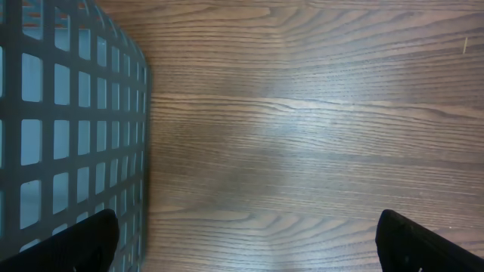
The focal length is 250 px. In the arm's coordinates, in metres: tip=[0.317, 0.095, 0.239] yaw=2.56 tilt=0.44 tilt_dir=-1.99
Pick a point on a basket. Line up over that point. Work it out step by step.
Basket: pixel (68, 113)
Spot straight below the gripper: (255, 157)
Gap right in the picture ~ -0.139 m
Gap up in the picture ~ 0.048 m
Picture right, in the arm's axes = (cos(yaw), sin(yaw)) = (cos(2.56), sin(2.56)) = (-0.836, 0.549)
Picture up, in the arm's axes = (-sin(yaw), cos(yaw)) = (-0.549, -0.836)
Move = gap right * picture right + gap up * picture up = -0.139 * (-0.836, 0.549) + 0.048 * (-0.549, -0.836) = (0.090, -0.116) m
New position = tip + move = (0.317, 0.095) + (0.090, -0.116) = (0.407, -0.021) m
Distance to move = sqrt(0.090**2 + (-0.116)**2) = 0.147 m
Lined up before the move (within 0.02 m)? 0.147 >= 0.02, so no
